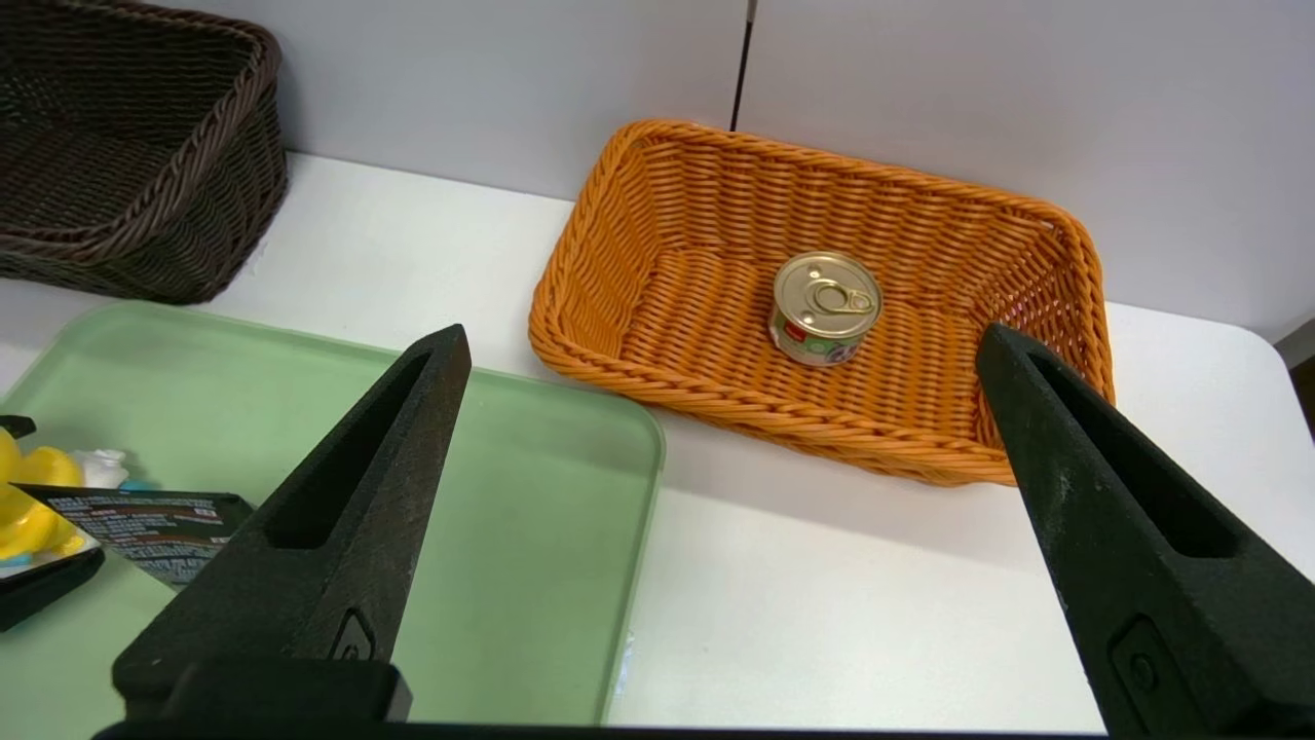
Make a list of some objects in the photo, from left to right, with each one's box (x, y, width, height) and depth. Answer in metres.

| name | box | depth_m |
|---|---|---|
| green tray | [0, 303, 664, 437] | 0.348 |
| dark brown wicker basket | [0, 0, 287, 303] | 0.497 |
| yellow rubber duck | [0, 429, 83, 132] | 0.302 |
| orange wicker basket | [530, 121, 584, 364] | 0.451 |
| small tin can | [768, 252, 114, 115] | 0.408 |

